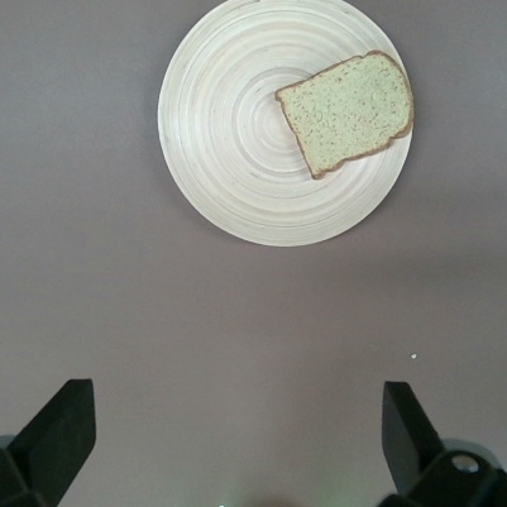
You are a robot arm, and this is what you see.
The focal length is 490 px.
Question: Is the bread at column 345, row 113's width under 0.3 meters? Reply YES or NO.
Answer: YES

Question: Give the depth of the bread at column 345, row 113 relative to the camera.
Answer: Depth: 57.6 centimeters.

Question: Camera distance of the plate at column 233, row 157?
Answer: Maybe 61.9 centimeters.

